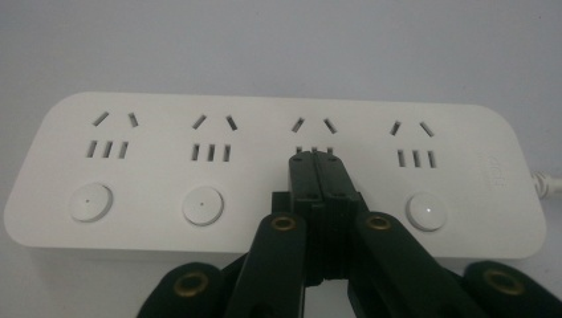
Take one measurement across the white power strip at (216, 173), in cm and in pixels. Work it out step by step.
Actual size ≈ 20.2 cm
Opposite edges: (21, 169), (531, 181)
Apparent size = √((531 - 21)² + (181 - 169)²) = 510 px
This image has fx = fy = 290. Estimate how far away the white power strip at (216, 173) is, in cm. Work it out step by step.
Distance from the camera = focal length × actual size / apparent size = 290 × 20.2 / 510 = 11.5 cm
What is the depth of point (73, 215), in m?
0.104
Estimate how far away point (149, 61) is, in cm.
17.6
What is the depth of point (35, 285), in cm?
12.3
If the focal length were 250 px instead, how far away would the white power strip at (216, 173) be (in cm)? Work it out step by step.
Distance from the camera = focal length × actual size / apparent size = 250 × 20.2 / 510 = 9.9 cm
